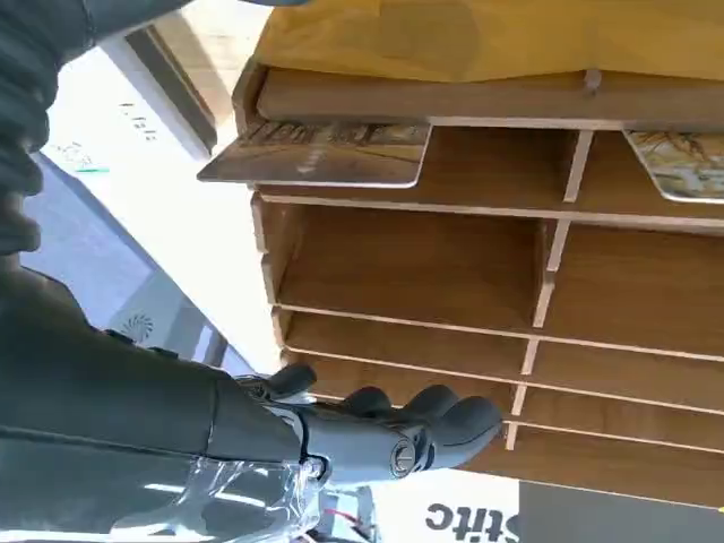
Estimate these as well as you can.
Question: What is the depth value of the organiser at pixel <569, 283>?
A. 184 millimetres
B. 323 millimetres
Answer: A. 184 millimetres

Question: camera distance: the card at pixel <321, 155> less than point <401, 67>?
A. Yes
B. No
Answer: A. Yes

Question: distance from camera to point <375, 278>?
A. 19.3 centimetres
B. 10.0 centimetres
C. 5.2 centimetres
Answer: A. 19.3 centimetres

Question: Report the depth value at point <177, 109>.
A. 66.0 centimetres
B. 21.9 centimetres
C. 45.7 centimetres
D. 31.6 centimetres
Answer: B. 21.9 centimetres

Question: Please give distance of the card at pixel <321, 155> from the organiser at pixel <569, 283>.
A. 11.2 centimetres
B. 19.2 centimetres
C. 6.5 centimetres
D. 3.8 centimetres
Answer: A. 11.2 centimetres

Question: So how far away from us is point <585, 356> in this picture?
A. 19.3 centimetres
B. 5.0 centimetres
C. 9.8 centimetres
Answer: A. 19.3 centimetres

